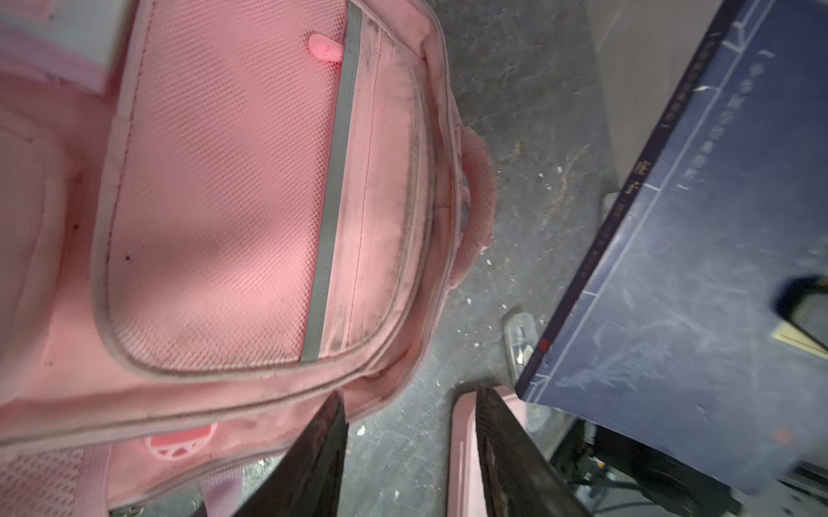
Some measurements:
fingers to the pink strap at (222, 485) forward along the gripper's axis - 4.2 centimeters
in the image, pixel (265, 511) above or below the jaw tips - below
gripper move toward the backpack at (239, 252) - left: 8.6 centimeters, up: 2.2 centimeters, forward: 6.5 centimeters
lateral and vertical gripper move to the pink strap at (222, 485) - left: 12.6 centimeters, down: 12.9 centimeters
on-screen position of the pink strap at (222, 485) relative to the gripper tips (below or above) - below
